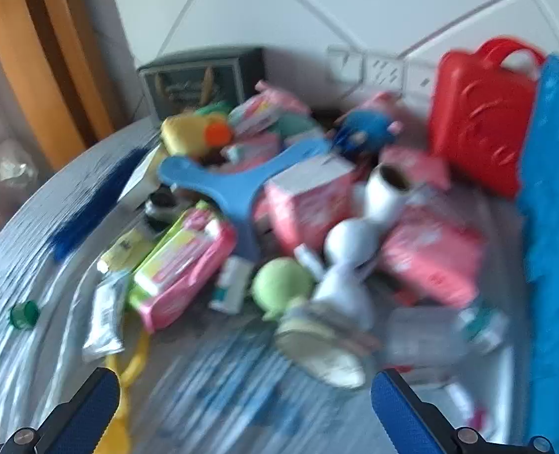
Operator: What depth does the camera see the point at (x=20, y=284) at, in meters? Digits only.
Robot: 0.386
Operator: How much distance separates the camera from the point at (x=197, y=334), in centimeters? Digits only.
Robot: 31.7
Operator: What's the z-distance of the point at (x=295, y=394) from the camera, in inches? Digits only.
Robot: 10.6
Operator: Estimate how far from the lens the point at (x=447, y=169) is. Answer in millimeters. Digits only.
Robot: 450
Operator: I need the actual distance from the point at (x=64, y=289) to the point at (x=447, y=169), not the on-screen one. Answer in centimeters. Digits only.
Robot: 61.9
